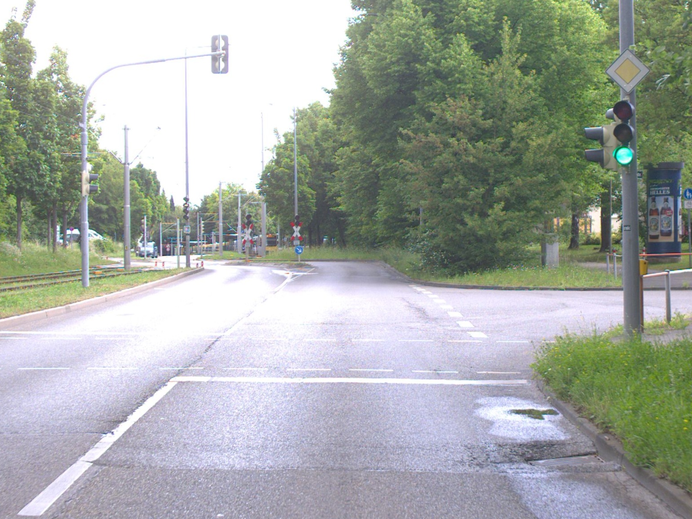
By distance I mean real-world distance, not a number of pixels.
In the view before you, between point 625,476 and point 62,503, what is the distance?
142 inches

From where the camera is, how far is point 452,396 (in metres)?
14.4

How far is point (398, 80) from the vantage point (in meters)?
55.6

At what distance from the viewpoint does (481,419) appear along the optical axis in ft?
41.5

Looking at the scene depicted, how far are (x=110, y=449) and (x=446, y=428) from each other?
2.77 m

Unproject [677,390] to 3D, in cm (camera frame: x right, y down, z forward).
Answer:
(258, 101, 1190)

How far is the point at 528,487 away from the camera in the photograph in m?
9.49

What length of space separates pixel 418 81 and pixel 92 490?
163ft

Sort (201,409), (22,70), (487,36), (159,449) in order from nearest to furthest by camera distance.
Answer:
1. (159,449)
2. (201,409)
3. (487,36)
4. (22,70)

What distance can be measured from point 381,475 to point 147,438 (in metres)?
2.23

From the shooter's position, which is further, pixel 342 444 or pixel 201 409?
pixel 201 409

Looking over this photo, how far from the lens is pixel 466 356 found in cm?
1936

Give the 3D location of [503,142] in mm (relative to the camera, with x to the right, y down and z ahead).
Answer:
(5516, -4059, 53570)

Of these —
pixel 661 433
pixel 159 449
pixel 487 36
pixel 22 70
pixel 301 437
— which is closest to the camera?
pixel 661 433

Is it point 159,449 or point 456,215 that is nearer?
point 159,449

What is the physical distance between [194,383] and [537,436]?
4.71 m

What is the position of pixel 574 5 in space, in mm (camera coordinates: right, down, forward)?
(8429, -9304, 56542)

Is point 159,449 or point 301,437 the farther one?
point 301,437

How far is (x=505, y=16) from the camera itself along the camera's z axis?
2146 inches

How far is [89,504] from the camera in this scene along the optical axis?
336 inches

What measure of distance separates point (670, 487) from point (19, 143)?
60.7 meters

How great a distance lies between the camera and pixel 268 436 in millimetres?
11425

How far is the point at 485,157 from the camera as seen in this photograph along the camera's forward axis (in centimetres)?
5202
